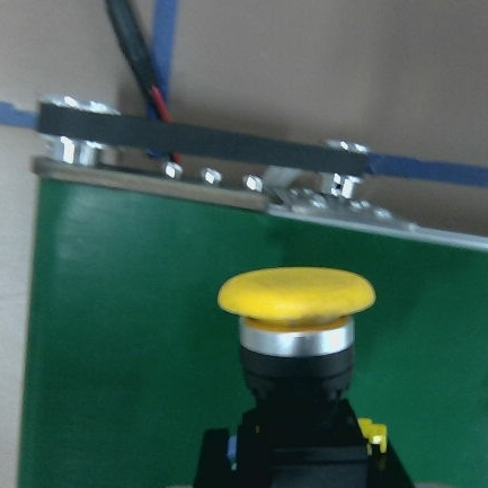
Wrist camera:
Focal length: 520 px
* **depth of the yellow button at [295, 295]:** 0.138 m
* **the yellow button at [295, 295] major axis length:** 0.043 m
